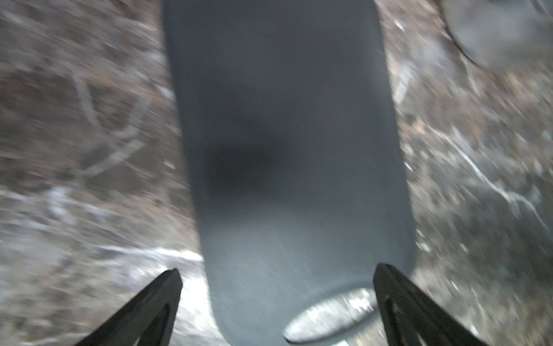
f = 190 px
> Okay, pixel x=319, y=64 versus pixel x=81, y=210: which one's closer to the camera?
pixel x=81, y=210
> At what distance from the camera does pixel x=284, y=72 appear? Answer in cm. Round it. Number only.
18
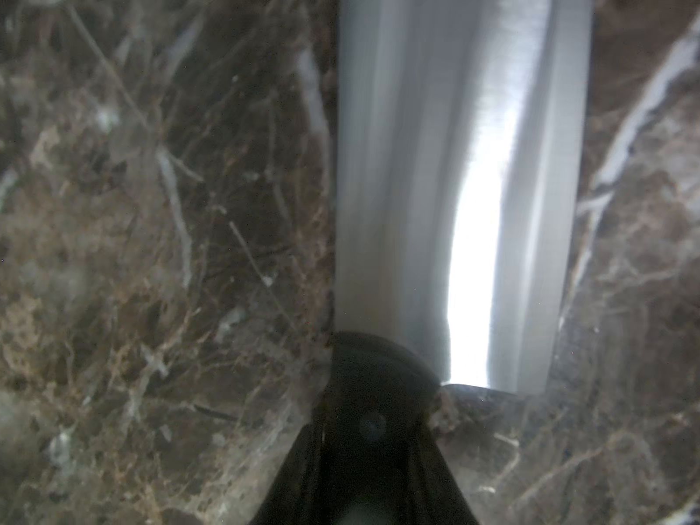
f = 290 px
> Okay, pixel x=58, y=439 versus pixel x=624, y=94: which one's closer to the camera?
pixel x=624, y=94
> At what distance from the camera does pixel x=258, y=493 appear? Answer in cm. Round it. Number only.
10
